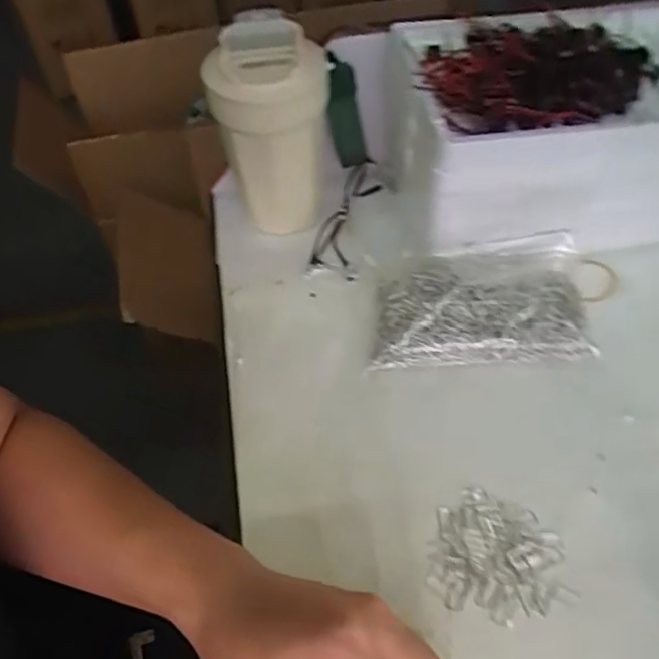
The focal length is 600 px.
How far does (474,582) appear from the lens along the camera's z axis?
330 millimetres

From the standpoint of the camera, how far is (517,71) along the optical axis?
397 mm

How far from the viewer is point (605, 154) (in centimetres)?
38.5

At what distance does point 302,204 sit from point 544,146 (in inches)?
7.44

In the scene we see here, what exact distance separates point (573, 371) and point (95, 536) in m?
0.321

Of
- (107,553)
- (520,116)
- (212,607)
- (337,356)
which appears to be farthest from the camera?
(337,356)

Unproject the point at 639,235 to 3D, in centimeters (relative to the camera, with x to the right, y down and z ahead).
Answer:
(24.9, -7.5, 47.8)

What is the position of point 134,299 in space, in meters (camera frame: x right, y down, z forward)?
(-0.232, -0.035, 0.708)

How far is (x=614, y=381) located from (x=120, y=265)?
0.567 metres

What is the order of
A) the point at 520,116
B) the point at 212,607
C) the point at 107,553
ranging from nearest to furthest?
the point at 212,607
the point at 107,553
the point at 520,116

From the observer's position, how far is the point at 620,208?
444 mm

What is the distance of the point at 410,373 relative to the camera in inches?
16.41

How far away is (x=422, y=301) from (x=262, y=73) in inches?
7.53

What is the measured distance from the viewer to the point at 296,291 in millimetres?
474

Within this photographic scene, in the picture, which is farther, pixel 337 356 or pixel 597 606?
pixel 337 356

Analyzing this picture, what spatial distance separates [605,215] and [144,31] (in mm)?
1760

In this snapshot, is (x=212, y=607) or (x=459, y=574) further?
(x=459, y=574)

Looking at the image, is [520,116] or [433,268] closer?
[520,116]

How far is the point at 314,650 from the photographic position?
0.245 metres

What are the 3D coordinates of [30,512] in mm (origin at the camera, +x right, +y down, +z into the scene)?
(-174, 106, 346)

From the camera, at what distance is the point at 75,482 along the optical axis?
0.355 meters

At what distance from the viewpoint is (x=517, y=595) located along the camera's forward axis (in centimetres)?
32.4

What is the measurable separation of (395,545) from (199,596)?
11.9 cm
